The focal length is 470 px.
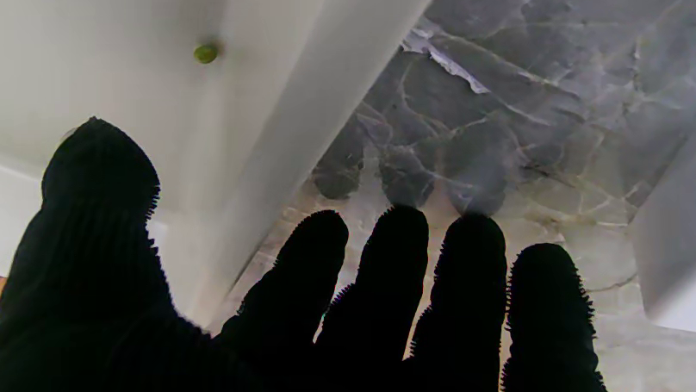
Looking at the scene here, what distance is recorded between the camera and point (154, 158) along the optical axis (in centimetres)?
16.7

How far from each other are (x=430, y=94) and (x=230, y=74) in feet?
0.173

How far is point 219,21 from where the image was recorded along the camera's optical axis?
0.355ft

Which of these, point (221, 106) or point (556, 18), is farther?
point (221, 106)

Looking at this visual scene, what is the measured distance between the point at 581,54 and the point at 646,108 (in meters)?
0.022

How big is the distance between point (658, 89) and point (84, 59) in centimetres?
14.5

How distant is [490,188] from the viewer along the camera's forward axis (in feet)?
0.478

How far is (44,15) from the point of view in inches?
4.55

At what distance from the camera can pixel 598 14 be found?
3.63 inches

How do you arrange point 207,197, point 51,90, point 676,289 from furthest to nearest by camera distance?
1. point 207,197
2. point 51,90
3. point 676,289

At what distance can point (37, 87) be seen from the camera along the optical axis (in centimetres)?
14.3

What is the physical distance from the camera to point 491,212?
15.5 centimetres

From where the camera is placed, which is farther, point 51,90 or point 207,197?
point 207,197

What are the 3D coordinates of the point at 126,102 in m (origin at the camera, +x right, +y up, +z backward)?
(-0.070, 0.029, -0.142)

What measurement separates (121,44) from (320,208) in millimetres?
87

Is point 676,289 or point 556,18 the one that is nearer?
point 556,18

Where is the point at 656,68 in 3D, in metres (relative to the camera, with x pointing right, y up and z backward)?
(0.063, 0.026, -0.101)

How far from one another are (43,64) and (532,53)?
136 millimetres

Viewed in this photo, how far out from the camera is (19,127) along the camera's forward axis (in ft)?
0.551

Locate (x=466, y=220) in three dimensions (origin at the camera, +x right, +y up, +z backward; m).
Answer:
(0.037, -0.007, -0.153)

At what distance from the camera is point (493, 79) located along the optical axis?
0.110m

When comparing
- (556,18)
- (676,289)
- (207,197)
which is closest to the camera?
(556,18)

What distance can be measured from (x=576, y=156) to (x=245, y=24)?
0.297 feet
